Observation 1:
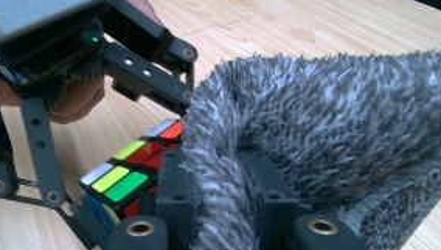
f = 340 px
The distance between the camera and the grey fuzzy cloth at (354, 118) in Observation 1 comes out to 9.5 centimeters.
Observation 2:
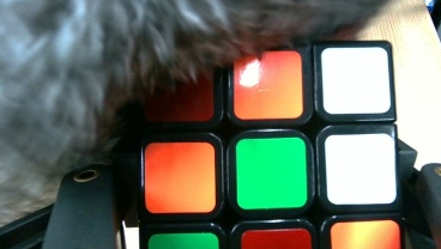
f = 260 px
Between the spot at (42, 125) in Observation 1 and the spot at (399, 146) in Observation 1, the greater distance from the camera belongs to the spot at (42, 125) in Observation 1.
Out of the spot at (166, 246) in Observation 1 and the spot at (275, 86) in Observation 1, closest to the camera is the spot at (166, 246) in Observation 1.
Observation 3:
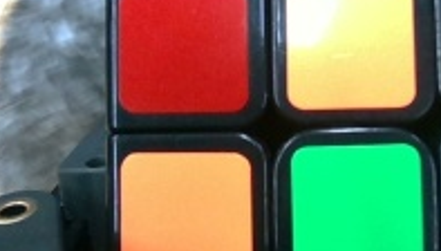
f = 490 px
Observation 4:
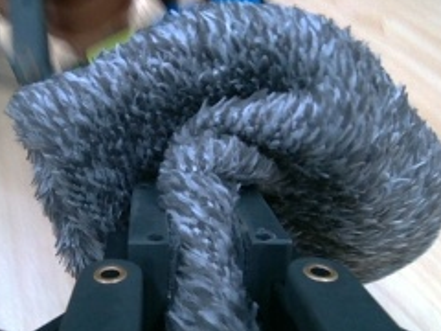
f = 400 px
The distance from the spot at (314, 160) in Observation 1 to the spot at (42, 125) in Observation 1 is 11.0 centimeters.
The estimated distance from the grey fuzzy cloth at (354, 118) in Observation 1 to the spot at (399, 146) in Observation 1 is 1.4 centimeters.
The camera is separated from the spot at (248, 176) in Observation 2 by 6.9 centimeters.
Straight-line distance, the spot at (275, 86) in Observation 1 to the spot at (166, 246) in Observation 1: 5.6 centimeters.
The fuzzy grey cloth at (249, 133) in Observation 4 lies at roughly 8.7 centimeters from the camera.
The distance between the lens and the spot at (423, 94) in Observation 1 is 9.4 centimeters.
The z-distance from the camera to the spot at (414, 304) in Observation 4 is 22.0 centimeters.
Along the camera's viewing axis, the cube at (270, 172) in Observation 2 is 6.9 centimeters out.
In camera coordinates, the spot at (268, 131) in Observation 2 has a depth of 7.0 centimeters.
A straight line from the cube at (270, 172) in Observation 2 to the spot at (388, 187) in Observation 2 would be 3.1 centimeters long.
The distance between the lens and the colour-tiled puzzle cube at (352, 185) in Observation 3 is 6.9 centimeters.
